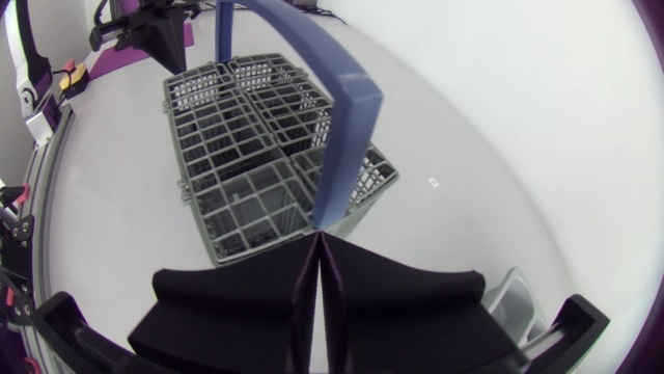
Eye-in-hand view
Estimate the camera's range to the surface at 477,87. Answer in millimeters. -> 462
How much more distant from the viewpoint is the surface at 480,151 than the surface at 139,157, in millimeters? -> 178
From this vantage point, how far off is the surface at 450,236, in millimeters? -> 299
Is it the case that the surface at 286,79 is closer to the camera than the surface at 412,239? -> Yep.
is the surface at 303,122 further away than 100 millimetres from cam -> Yep.
